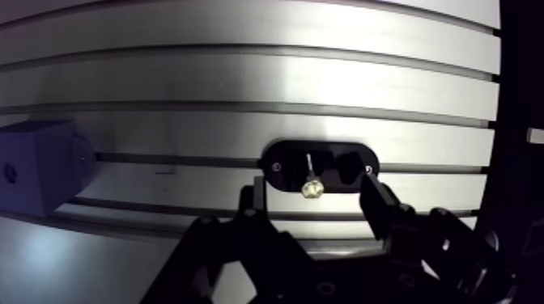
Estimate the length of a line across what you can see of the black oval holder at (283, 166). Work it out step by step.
Physical size ≈ 10.8 cm
Edge pixels: (258, 165), (379, 167)
Size in pixels = √((379 − 258)² + (167 − 165)²) = 121 px
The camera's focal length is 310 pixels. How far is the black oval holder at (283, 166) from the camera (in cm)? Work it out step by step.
Depth = focal length × physical size / size in pixels = 310 × 10.8 / 121 = 27.7 cm
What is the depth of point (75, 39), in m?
0.249
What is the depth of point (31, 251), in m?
0.300
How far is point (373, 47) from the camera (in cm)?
24.8
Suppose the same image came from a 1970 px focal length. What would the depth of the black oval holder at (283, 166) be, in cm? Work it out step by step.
Depth = focal length × physical size / size in pixels = 1970 × 10.8 / 121 = 175.8 cm
